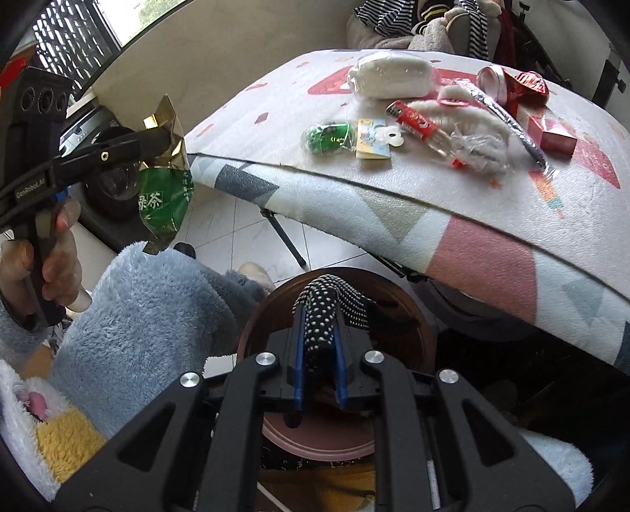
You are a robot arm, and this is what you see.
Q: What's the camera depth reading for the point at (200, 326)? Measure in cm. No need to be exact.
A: 31 cm
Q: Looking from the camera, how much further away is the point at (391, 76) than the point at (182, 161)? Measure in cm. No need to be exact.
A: 8 cm
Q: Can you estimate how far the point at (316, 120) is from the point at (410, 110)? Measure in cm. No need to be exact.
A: 14 cm
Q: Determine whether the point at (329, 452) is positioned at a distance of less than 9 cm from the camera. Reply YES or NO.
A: NO
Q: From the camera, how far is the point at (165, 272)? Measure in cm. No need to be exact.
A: 29 cm
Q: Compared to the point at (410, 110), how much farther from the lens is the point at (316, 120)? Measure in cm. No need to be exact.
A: 10 cm
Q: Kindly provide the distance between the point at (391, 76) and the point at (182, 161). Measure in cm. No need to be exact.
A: 24 cm
